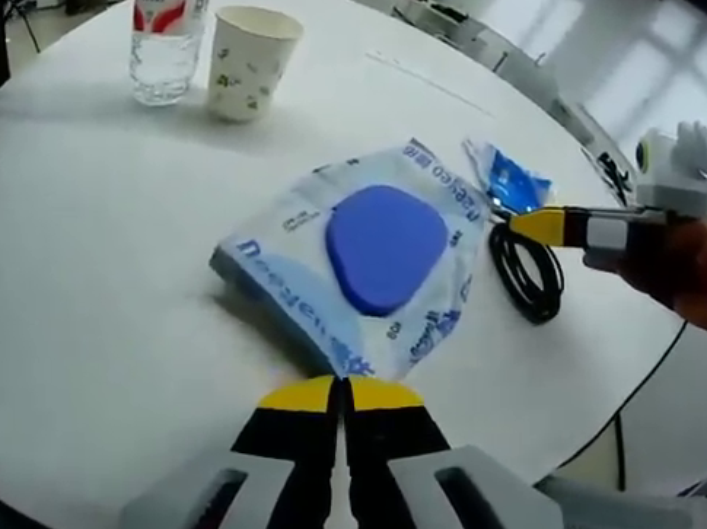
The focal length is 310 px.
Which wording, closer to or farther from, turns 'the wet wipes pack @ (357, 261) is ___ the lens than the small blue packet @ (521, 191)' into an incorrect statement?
farther from

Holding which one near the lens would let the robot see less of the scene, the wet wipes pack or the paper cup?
the wet wipes pack

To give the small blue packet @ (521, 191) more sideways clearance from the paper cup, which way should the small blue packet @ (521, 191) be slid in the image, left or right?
right

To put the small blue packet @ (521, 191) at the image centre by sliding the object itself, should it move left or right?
left

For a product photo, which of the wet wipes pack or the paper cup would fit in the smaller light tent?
the paper cup

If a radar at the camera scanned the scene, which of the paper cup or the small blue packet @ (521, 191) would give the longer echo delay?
the small blue packet

